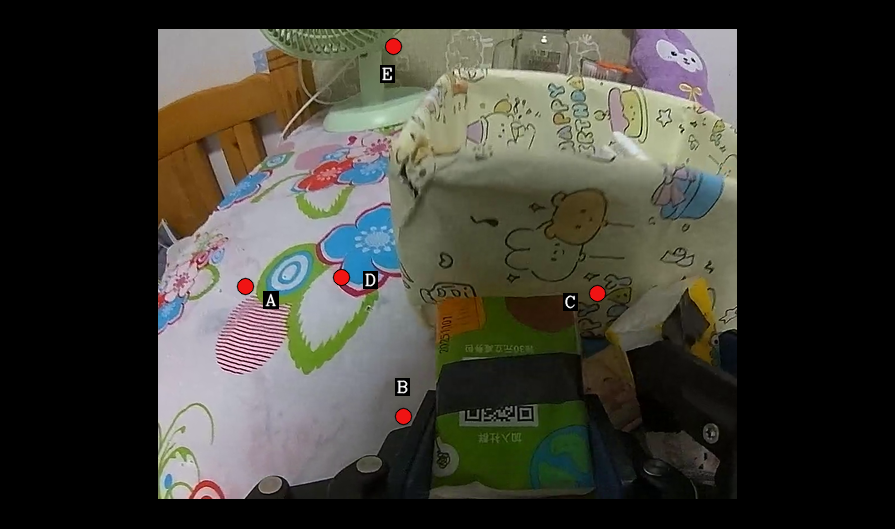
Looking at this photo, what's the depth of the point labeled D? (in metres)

0.212 m

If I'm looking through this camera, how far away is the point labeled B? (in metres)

0.140 m

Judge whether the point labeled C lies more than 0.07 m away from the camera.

yes

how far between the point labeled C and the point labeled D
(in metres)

0.152 m

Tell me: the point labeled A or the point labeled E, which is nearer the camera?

the point labeled A

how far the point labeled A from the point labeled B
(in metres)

0.157 m

